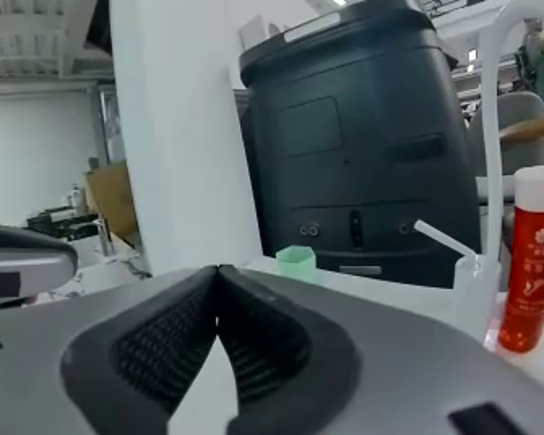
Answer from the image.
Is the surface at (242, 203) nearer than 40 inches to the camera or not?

Yes

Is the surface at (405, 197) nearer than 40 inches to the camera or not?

Yes

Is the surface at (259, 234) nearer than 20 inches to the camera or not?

No

